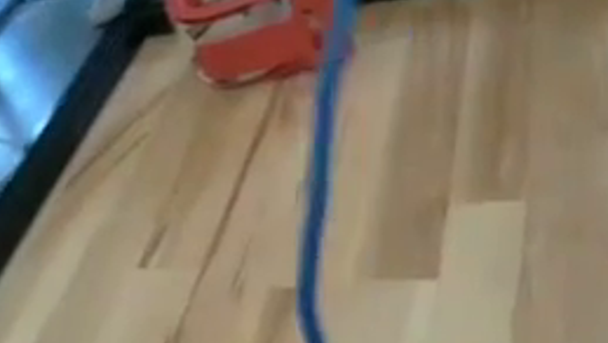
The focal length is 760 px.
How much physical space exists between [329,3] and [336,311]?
0.230 metres

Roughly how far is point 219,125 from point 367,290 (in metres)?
0.195

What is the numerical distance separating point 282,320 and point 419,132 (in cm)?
15.0

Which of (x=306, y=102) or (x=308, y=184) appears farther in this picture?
(x=306, y=102)

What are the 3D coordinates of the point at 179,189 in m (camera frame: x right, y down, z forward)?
(-0.079, 0.012, 0.479)

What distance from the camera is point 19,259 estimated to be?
0.468m

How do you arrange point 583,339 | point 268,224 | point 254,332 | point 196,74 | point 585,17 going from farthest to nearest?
point 196,74
point 585,17
point 268,224
point 254,332
point 583,339

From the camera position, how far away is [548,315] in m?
0.333

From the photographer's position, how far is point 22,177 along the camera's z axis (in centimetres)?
51.3

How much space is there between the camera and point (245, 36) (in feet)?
1.721

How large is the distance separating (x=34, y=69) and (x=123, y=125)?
7.522ft

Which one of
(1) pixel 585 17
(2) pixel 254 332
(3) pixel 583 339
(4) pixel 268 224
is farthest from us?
(1) pixel 585 17

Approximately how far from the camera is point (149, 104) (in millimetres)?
570

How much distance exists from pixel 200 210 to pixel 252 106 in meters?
0.101

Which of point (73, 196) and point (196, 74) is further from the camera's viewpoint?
point (196, 74)

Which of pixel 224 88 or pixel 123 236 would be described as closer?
pixel 123 236

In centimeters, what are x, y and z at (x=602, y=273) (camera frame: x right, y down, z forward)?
(13.3, 4.6, 34.2)

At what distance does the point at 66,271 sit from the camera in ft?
1.465

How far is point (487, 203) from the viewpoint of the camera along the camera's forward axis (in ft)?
1.300

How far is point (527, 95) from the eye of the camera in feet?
1.497

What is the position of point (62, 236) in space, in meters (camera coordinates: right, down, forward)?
(-0.154, 0.041, 0.475)

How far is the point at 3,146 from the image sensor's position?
2335mm

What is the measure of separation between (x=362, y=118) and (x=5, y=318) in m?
0.247
